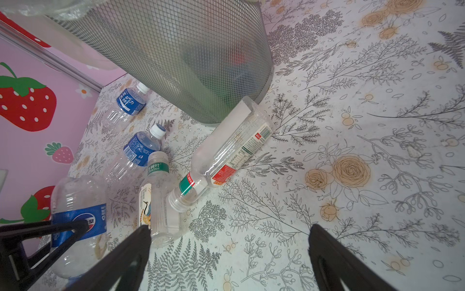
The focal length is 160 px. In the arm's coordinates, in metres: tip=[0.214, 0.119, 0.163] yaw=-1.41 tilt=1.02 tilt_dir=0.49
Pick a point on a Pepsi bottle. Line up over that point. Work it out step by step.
Pepsi bottle: pixel (75, 199)
Where the gripper would land: (282, 232)
Error right in the picture ≈ -0.269 m
Error up in the picture ≈ 0.043 m
Picture right, in the arm's axes = (cos(yaw), sin(yaw)) = (cos(-1.41), sin(-1.41)) = (0.160, -0.987)
Picture up, in the arm's axes = (-sin(yaw), cos(yaw)) = (0.987, 0.160)
Move = error right × picture right + error up × picture up = -0.269 × (0.160, -0.987) + 0.043 × (0.987, 0.160) = (-0.001, 0.272) m
Goal = tip + move = (0.214, 0.119) + (-0.001, 0.272) = (0.213, 0.391) m
Distance to move = √((-0.001)² + 0.272²) = 0.272 m
Lined up to begin with (within 0.02 m)? 0.272 ≥ 0.02, so no
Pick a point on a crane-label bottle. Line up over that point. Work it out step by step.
Crane-label bottle: pixel (155, 201)
Where the gripper would land: (282, 232)
Error right in the picture ≈ -0.189 m
Error up in the picture ≈ 0.044 m
Picture right, in the arm's axes = (cos(yaw), sin(yaw)) = (cos(-1.41), sin(-1.41)) = (0.160, -0.987)
Picture up, in the arm's axes = (-sin(yaw), cos(yaw)) = (0.987, 0.160)
Move = error right × picture right + error up × picture up = -0.189 × (0.160, -0.987) + 0.044 × (0.987, 0.160) = (0.013, 0.194) m
Goal = tip + move = (0.214, 0.119) + (0.013, 0.194) = (0.227, 0.313) m
Distance to move = √(0.013² + 0.194²) = 0.194 m
Lined up to begin with (within 0.02 m)? 0.194 ≥ 0.02, so no
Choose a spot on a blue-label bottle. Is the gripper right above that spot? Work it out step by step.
Blue-label bottle: pixel (140, 151)
Where the gripper would land: (282, 232)
Error right in the picture ≈ -0.269 m
Error up in the picture ≈ 0.148 m
Picture right, in the arm's axes = (cos(yaw), sin(yaw)) = (cos(-1.41), sin(-1.41)) = (0.160, -0.987)
Picture up, in the arm's axes = (-sin(yaw), cos(yaw)) = (0.987, 0.160)
Move = error right × picture right + error up × picture up = -0.269 × (0.160, -0.987) + 0.148 × (0.987, 0.160) = (0.103, 0.289) m
Goal = tip + move = (0.214, 0.119) + (0.103, 0.289) = (0.317, 0.408) m
Distance to move = √(0.103² + 0.289²) = 0.307 m
Lined up (within 0.02 m)? 0.307 ≥ 0.02, so no
